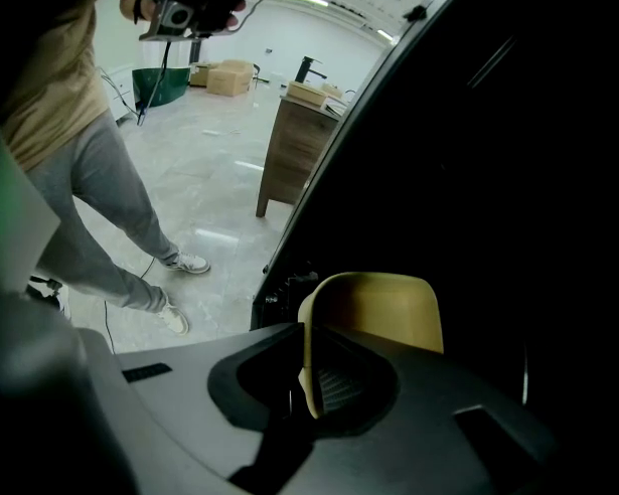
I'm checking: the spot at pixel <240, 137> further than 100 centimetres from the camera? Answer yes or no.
Yes
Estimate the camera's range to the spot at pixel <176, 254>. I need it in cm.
60.2 centimetres
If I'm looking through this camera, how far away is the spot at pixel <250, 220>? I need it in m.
1.014 metres
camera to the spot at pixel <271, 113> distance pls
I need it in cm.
189.9 centimetres
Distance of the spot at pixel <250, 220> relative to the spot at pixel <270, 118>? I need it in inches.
75.8 inches
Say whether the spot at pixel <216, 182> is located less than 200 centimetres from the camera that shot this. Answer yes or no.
Yes
